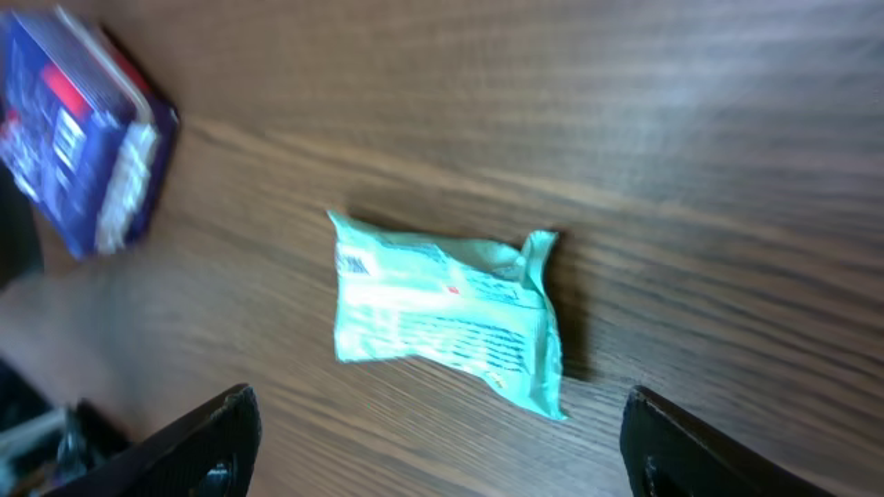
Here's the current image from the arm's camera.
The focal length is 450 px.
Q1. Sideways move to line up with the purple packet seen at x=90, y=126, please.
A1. Around 0.214 meters to the left.

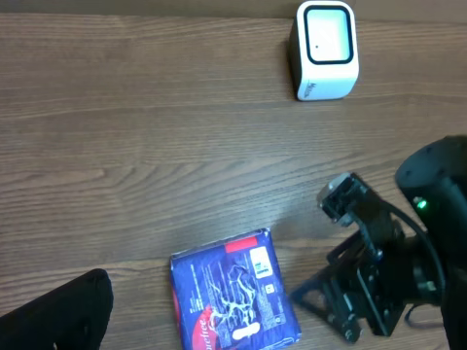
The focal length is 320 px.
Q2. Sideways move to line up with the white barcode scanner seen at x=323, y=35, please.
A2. Around 0.073 meters to the right.

